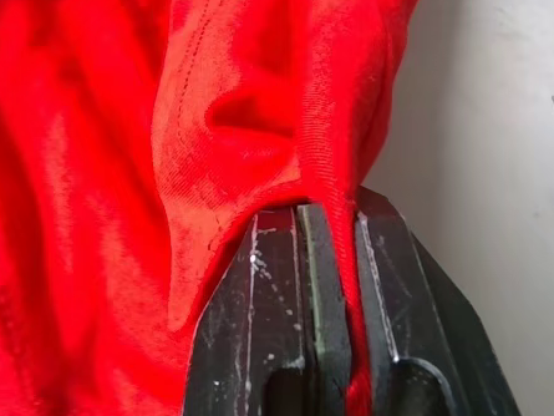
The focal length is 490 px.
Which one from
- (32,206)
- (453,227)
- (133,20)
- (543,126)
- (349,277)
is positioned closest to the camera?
(349,277)

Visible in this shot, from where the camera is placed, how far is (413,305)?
0.202 feet

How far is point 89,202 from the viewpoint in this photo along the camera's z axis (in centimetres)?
11.0

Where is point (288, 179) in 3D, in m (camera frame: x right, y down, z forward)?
(0.002, -0.005, 0.086)

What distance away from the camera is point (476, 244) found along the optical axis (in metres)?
0.18

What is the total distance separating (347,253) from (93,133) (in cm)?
7.8

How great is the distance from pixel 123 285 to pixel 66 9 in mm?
85

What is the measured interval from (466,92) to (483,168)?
0.126ft

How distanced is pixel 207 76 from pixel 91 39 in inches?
2.06

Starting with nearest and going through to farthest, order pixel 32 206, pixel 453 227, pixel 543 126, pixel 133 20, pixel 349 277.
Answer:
pixel 349 277 → pixel 32 206 → pixel 133 20 → pixel 453 227 → pixel 543 126

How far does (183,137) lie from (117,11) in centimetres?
6.5

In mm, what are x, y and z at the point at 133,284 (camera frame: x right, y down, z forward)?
(-30, 16, 103)

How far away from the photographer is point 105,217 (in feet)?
0.36

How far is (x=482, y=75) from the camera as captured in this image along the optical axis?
21.9cm

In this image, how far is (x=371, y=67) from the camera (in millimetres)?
96

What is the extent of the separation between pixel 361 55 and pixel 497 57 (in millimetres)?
166

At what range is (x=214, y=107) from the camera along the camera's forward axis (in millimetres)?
98

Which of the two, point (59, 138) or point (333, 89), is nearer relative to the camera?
point (333, 89)

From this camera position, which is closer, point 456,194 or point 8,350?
point 8,350

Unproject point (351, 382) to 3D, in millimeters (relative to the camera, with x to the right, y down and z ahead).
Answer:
(9, 22, 62)

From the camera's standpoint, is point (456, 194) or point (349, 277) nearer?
point (349, 277)

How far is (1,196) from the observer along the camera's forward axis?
10.6 cm

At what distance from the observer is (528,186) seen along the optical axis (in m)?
0.20
